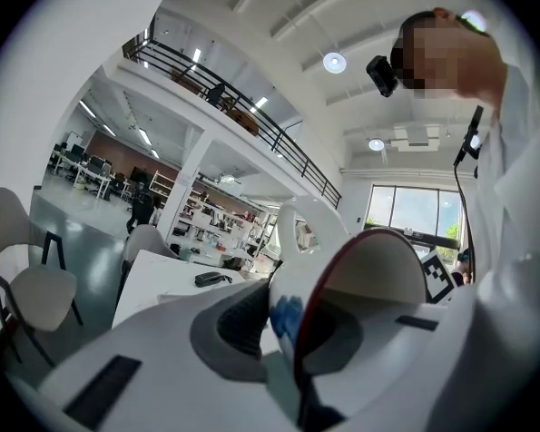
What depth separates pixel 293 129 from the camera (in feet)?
13.81

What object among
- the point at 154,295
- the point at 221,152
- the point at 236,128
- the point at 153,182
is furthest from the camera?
the point at 153,182

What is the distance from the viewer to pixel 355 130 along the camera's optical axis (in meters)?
4.32

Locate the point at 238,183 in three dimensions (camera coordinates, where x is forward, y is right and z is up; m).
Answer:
(2.762, -0.663, 0.672)

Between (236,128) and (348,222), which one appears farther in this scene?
(348,222)

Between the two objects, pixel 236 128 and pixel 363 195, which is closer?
pixel 236 128

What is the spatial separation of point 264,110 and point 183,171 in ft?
15.37

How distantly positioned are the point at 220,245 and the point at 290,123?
4.78 meters

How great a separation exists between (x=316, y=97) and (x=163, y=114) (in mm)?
4644

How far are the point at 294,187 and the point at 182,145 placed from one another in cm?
361.6

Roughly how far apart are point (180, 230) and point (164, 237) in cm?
61.9

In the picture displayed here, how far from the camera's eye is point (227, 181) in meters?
2.79

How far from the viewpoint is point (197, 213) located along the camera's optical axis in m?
2.39

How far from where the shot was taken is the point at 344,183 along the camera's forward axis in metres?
5.56

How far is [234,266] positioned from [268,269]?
78.10 inches

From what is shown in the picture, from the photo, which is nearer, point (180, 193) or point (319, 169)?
point (180, 193)

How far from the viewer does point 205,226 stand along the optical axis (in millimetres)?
2452

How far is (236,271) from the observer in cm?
103.8

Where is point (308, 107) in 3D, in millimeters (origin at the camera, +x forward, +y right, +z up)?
(3620, 1242, 3500)

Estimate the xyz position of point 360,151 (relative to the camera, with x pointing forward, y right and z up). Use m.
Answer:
(5.123, 4.082, 2.887)

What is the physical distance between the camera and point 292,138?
395.7 centimetres

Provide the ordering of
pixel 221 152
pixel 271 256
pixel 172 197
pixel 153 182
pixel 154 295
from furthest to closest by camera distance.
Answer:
pixel 271 256 > pixel 153 182 > pixel 221 152 > pixel 172 197 > pixel 154 295

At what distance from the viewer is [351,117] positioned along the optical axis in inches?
154.19
